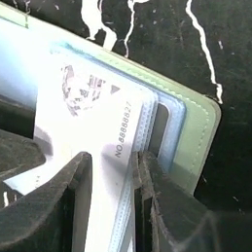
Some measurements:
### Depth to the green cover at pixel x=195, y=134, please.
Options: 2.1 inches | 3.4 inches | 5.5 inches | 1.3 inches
5.5 inches

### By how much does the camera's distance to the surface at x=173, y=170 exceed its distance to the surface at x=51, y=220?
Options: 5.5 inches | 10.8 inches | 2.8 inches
2.8 inches

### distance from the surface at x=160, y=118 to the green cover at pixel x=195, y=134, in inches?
0.6 inches

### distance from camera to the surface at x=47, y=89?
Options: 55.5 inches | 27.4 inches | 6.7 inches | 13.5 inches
6.7 inches

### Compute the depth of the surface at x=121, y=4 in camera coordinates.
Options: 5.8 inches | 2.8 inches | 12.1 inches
5.8 inches

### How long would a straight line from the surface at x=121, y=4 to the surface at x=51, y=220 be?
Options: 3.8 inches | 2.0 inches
3.8 inches

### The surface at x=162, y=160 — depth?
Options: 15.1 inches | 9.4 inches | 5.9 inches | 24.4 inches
5.9 inches

